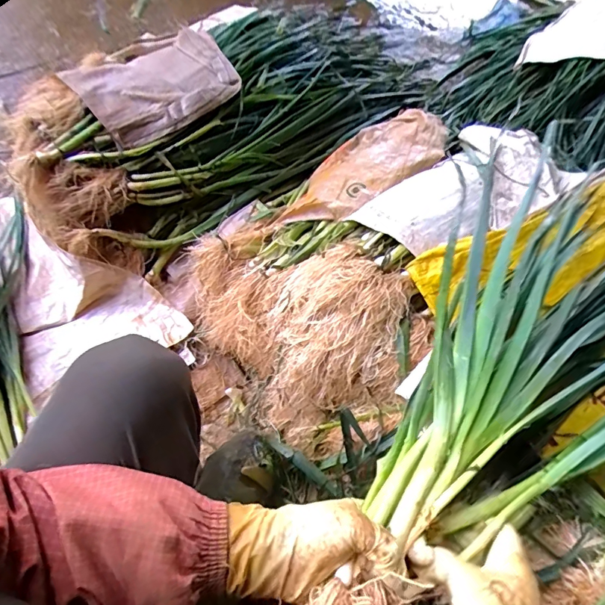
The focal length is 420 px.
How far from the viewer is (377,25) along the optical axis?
1329mm

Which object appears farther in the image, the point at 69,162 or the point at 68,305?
the point at 68,305

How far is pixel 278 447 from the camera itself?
651 mm

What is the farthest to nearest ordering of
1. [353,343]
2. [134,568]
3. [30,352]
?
[30,352], [353,343], [134,568]

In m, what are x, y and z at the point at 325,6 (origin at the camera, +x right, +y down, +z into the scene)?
(0.075, -0.979, 1.375)

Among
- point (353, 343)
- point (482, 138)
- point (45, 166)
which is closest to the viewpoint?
point (353, 343)

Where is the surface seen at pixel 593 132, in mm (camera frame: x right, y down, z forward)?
(616, -360, 881)

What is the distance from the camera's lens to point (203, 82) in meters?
0.782

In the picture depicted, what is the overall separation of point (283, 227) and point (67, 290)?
0.424m

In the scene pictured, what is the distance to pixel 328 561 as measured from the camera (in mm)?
298

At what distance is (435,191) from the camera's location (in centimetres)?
66.1

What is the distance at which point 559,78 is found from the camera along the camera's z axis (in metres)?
0.910

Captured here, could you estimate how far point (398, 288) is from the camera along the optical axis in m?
0.578

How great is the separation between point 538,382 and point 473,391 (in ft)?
0.255

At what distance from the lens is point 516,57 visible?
3.450ft

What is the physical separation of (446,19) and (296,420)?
1413 mm

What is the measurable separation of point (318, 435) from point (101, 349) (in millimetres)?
363

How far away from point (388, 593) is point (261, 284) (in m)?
0.439

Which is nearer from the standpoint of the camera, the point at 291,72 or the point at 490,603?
the point at 490,603

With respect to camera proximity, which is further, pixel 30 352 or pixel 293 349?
pixel 30 352

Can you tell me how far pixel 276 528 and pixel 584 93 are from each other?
3.432 ft

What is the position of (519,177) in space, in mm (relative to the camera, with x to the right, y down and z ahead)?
(369, -213, 707)

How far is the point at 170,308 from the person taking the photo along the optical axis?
0.766 metres
